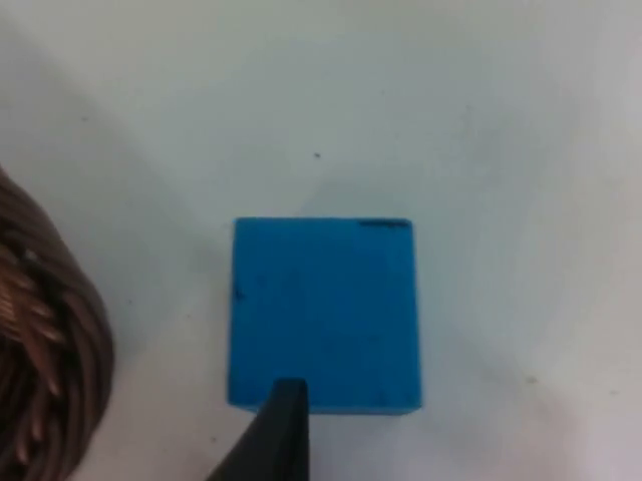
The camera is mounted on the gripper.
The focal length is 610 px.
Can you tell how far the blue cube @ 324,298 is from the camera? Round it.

about 16 cm

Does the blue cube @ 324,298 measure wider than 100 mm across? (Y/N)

N

